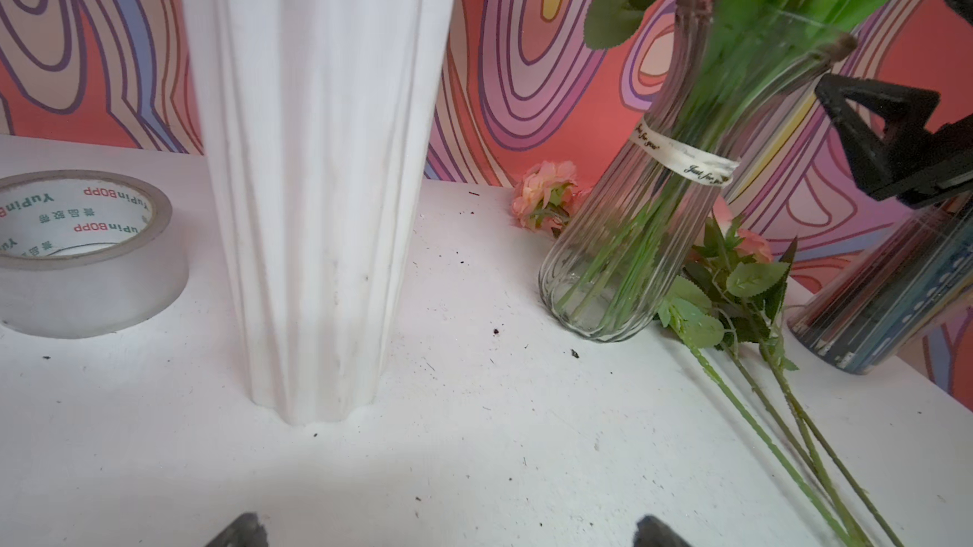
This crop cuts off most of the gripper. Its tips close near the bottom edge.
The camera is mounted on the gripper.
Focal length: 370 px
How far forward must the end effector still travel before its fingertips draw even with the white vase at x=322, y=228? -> 0.067 meters.
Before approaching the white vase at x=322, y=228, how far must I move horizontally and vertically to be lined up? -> 0.042 meters left, 0.058 meters up.
